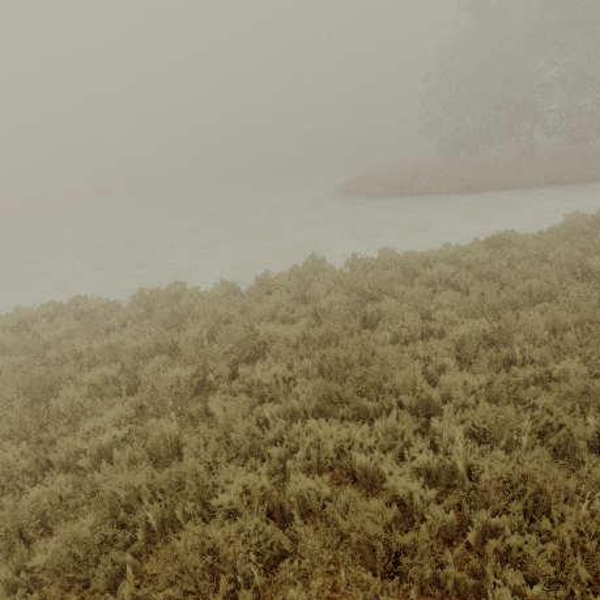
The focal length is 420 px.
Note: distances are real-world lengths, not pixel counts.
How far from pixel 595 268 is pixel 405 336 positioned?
462cm

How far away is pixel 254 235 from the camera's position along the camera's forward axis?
70.2 ft

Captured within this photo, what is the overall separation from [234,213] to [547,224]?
20.6m

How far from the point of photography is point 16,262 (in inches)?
885

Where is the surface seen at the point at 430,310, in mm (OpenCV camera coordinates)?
(2506, 217, 7912)

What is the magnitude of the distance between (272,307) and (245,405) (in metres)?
3.48

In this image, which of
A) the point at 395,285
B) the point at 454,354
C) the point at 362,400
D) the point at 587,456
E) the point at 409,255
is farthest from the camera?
the point at 409,255

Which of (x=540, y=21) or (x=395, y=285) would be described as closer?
(x=395, y=285)

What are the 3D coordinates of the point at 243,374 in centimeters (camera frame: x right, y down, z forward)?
(-90, 122, 672)

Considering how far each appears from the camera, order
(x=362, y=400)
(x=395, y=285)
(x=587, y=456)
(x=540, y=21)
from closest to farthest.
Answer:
(x=587, y=456), (x=362, y=400), (x=395, y=285), (x=540, y=21)

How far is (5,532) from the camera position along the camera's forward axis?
14.0ft

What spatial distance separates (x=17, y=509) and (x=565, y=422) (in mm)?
5760

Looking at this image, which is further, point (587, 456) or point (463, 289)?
point (463, 289)

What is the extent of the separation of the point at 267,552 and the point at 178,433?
7.53ft

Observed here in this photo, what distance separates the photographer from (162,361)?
7.16m

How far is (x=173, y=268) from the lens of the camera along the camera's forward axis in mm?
17044

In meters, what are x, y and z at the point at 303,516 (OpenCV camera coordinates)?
(0.04, 2.21, 4.14)

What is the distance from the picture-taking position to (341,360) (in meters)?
6.04

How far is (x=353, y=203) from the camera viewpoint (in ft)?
87.1

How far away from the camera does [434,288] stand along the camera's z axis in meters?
9.52

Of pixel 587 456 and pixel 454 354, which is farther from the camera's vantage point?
pixel 454 354
